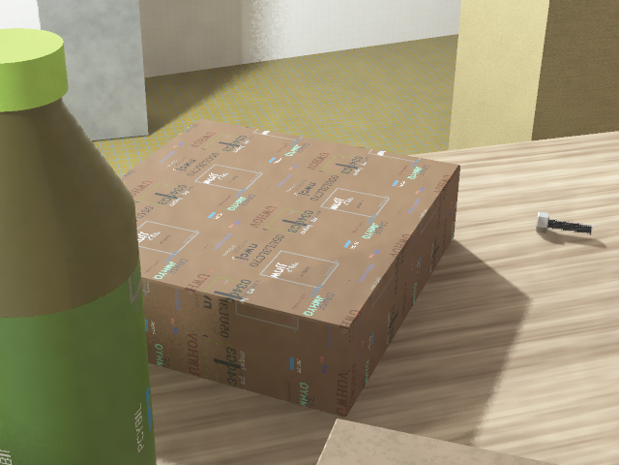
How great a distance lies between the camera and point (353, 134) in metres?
2.280

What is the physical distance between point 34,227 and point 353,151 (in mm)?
264

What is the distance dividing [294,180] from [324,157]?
0.031 metres

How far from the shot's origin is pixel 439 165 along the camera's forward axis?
0.490 meters

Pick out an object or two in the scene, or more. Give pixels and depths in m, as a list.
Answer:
- box [284, 257]: 0.408 m

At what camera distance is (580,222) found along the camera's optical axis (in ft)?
1.735

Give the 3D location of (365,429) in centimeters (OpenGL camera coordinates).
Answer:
(1.9, -6.6, -32.8)

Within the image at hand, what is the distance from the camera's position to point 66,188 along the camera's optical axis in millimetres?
264

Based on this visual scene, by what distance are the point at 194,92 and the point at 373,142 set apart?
537mm

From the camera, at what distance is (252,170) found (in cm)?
48.2

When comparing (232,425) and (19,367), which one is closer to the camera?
(19,367)

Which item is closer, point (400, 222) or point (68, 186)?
point (68, 186)

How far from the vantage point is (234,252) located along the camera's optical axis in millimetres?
411

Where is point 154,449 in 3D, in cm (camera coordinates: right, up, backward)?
(-5.2, -7.3, -33.0)

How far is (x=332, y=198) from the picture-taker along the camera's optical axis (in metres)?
0.456

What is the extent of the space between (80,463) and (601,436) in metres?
0.198

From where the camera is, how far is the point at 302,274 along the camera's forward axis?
1.299 feet

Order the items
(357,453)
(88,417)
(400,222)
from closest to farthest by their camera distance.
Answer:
(88,417), (357,453), (400,222)
